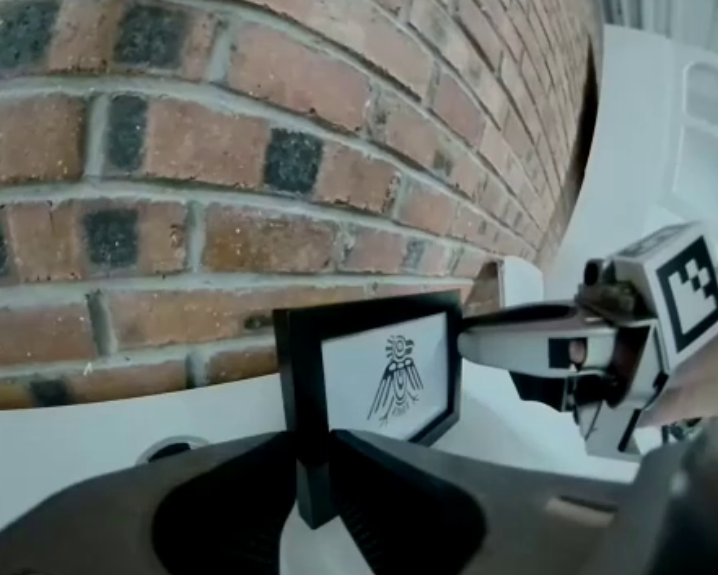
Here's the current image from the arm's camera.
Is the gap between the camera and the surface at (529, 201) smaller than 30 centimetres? no
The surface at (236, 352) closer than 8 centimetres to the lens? no
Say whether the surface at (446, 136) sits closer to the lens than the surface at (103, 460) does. no
